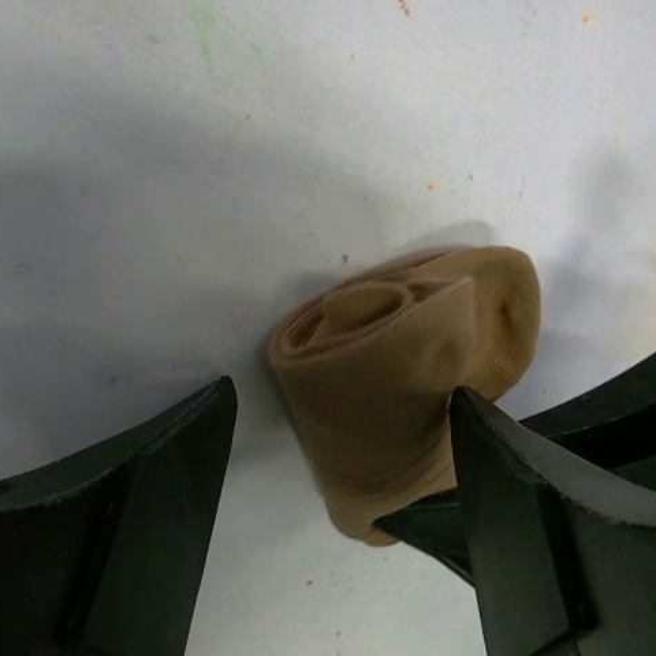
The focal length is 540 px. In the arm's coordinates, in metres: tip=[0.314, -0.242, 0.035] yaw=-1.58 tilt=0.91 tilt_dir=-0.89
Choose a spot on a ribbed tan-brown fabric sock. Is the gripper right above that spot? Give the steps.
Ribbed tan-brown fabric sock: at (371, 358)
Spot straight below the gripper: (340, 395)
Offset right in the picture ~ 0.003 m
Offset up in the picture ~ 0.012 m
Picture right, in the arm's axes = (cos(yaw), sin(yaw)) = (cos(-1.58), sin(-1.58)) = (-0.009, -1.000)
Picture up, in the arm's axes = (-sin(yaw), cos(yaw)) = (1.000, -0.009)
Move = offset right * picture right + offset up * picture up = 0.003 * (-0.009, -1.000) + 0.012 * (1.000, -0.009) = (0.012, -0.003) m
New position = tip + move = (0.314, -0.242) + (0.012, -0.003) = (0.326, -0.245) m
Length of the move = sqrt(0.012**2 + (-0.003)**2) = 0.012 m
Lined up (within 0.02 m)? 0.012 < 0.02, so yes
